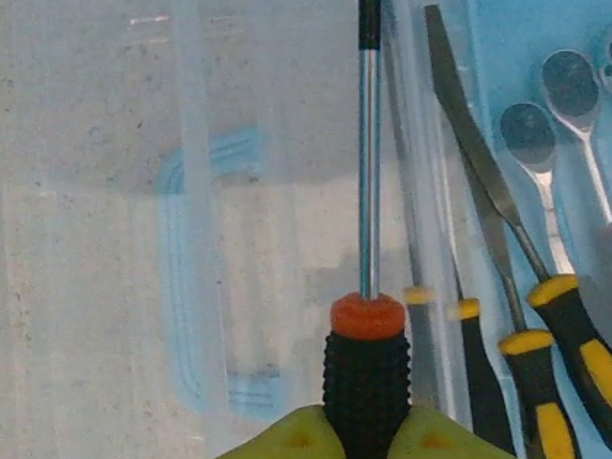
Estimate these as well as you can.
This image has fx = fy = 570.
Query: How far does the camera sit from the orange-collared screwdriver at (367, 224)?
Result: 8.9 cm.
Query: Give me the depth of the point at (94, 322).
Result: 27.2 cm.
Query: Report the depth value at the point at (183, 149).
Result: 27.6 cm.
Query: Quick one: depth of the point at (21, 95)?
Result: 28.6 cm.
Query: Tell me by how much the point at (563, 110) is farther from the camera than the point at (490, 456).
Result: 17.8 cm.
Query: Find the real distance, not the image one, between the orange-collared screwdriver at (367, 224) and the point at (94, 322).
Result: 21.6 cm.
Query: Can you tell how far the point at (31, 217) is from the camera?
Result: 27.9 cm.
